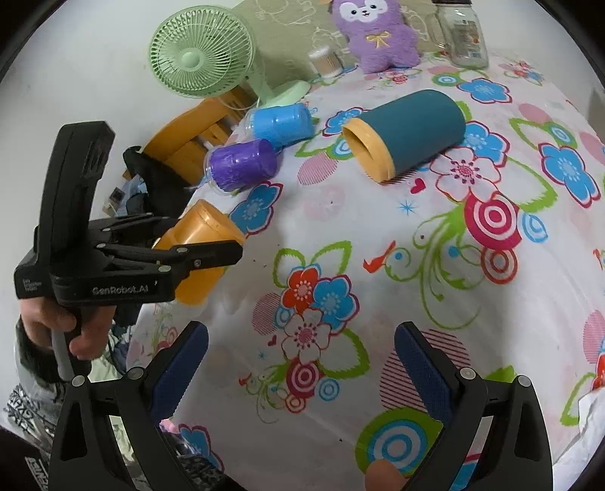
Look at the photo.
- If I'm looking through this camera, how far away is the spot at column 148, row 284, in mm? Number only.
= 103
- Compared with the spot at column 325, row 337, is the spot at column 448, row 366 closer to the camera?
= Yes.
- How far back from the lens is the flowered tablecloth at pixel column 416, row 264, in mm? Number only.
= 148
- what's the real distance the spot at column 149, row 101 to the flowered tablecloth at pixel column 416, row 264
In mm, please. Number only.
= 931
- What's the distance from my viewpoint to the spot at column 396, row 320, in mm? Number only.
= 139
